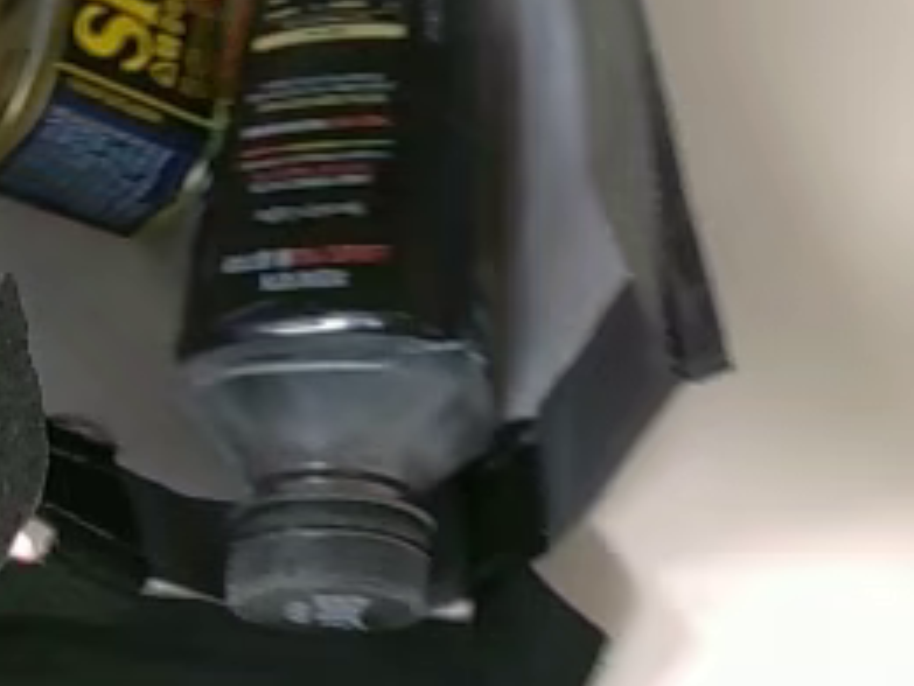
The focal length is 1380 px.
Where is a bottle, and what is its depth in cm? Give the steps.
Position in the image: (337, 348)
Edge pixels: (195, 265), (496, 269)
Span in the image = √((496 - 195)² + (269 - 265)²) = 301 px
Physical span ≈ 6.5 cm
Depth = focal length × physical span / span in the image = 1380 × 6.5 / 301 = 29.8 cm
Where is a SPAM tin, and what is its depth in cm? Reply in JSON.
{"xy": [103, 8], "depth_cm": 33.2}
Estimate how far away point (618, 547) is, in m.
0.320
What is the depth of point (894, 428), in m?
0.331
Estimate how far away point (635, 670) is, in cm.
30.7
